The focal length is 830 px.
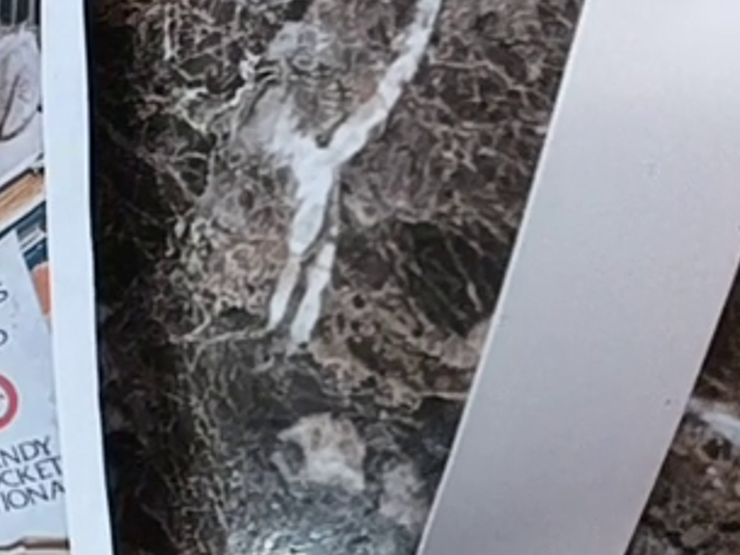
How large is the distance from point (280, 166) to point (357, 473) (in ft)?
0.158

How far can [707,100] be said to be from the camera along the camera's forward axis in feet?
0.302

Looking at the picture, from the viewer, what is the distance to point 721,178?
0.091 meters

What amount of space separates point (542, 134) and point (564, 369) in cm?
3.0

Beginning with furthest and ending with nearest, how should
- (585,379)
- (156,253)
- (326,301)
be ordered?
(156,253) → (326,301) → (585,379)

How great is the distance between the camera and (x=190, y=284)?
0.136 metres

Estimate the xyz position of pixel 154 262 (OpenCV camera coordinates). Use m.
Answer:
(-0.038, -0.003, 0.142)

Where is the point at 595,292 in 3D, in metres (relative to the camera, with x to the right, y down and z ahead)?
(0.027, 0.002, 0.098)

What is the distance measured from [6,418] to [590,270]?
115mm

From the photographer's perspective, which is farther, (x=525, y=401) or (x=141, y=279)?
(x=141, y=279)

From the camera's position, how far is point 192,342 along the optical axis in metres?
0.135

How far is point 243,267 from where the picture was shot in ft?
0.427

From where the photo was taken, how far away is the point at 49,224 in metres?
0.145

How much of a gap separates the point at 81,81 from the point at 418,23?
66mm

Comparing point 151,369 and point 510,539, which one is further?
point 151,369

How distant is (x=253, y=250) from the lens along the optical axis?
0.423 feet

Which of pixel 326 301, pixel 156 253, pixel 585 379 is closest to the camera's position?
pixel 585 379

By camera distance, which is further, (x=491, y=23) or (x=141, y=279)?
(x=141, y=279)

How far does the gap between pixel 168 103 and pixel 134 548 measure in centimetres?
8.1

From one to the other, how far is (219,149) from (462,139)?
0.045 m

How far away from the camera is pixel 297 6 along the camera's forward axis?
12.7cm

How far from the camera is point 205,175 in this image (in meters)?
0.136

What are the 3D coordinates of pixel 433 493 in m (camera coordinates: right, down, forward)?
(0.009, 0.029, 0.109)
